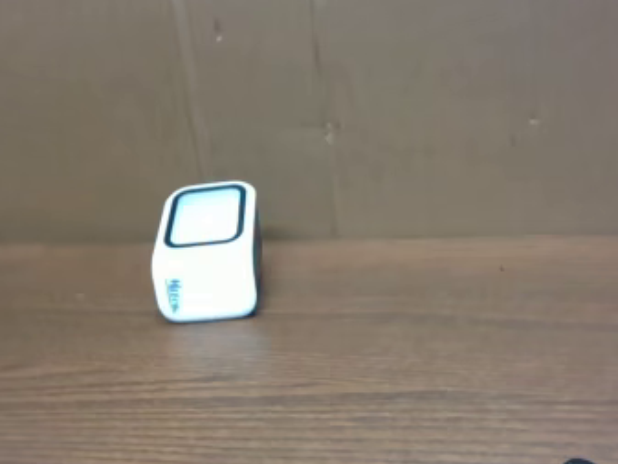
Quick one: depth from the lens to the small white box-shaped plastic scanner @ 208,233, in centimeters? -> It's 52.8 cm away.
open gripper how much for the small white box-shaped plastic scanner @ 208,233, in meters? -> Something like 0.092 m.
